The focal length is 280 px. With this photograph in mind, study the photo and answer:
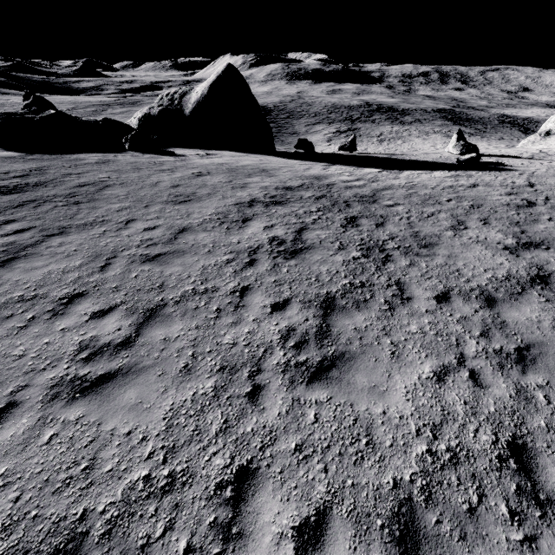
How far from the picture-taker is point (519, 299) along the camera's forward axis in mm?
7027

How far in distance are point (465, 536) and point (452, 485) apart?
0.54m

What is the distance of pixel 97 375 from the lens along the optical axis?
5.14m

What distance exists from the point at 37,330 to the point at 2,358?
74cm

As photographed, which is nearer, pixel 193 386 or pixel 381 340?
pixel 193 386

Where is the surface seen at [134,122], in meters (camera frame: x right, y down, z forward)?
(-12.84, -13.93, 24.97)

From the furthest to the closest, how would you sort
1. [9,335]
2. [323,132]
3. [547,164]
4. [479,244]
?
[323,132], [547,164], [479,244], [9,335]

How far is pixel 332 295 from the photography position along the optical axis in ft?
23.1

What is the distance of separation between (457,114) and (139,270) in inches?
3626

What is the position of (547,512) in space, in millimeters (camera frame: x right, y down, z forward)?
(3517, 3066, 3613)

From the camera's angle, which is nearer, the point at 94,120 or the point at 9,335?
the point at 9,335

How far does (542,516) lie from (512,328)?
379cm

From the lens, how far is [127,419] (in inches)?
177

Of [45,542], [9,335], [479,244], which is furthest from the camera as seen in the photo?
[479,244]

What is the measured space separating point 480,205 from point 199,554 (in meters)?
14.5

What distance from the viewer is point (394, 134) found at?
165 ft

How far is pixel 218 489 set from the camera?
376cm

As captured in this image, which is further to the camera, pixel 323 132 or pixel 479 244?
pixel 323 132

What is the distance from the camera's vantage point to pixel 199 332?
19.7ft

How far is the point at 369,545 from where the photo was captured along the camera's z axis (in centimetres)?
334

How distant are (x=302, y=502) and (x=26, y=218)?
1228cm

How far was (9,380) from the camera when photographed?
5.02 meters

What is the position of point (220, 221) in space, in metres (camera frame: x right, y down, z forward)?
(-2.08, -2.05, 10.17)
